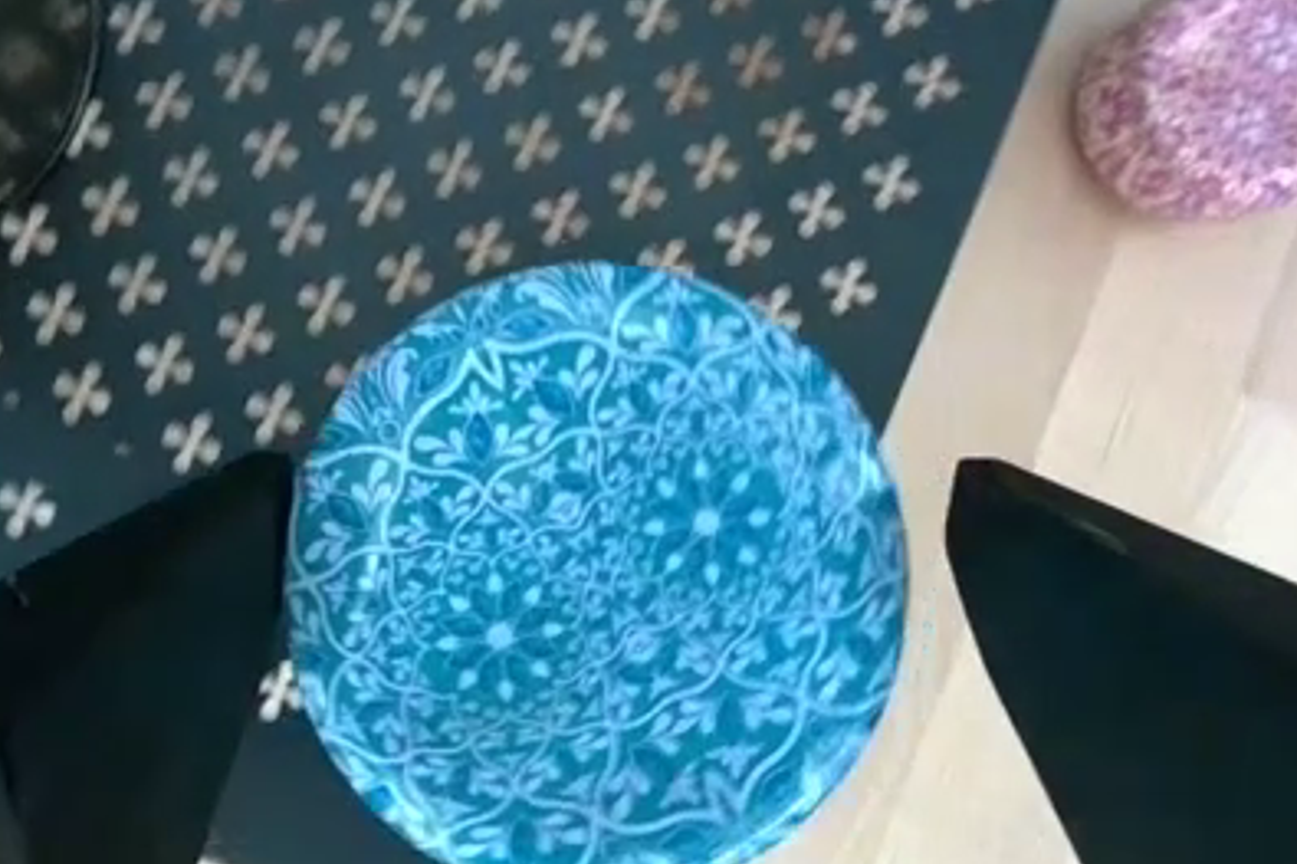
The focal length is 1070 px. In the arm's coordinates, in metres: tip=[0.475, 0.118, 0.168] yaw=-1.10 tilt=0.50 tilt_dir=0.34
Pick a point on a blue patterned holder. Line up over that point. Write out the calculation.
Blue patterned holder: at (592, 576)
Spot straight below the gripper: (616, 501)
Error right in the image ≈ -0.005 m
Error up in the image ≈ -0.007 m
Image right, in the arm's axes = (cos(yaw), sin(yaw)) = (cos(-1.10), sin(-1.10)) = (0.454, -0.891)
Image up, in the arm's axes = (-sin(yaw), cos(yaw)) = (0.891, 0.454)
Move = error right × image right + error up × image up = -0.005 × (0.454, -0.891) + (-0.007) × (0.891, 0.454) = (-0.009, 0.001) m
Goal = tip + move = (0.475, 0.118) + (-0.009, 0.001) = (0.466, 0.119) m
Length of the move = √((-0.009)² + 0.001²) = 0.009 m
Lined up before moving (within 0.02 m)? 0.009 < 0.02, so yes
